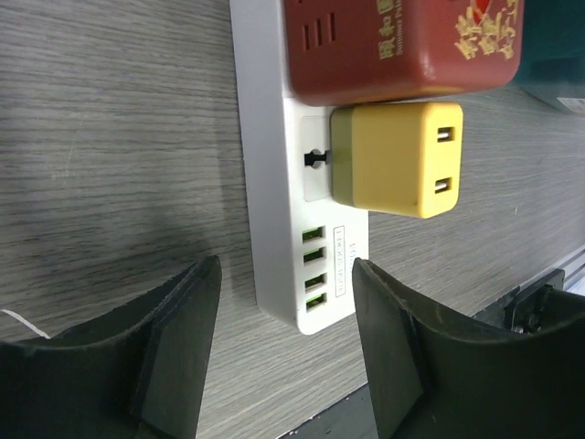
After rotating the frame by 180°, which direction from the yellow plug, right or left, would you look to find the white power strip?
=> right
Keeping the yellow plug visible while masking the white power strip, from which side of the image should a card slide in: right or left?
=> left
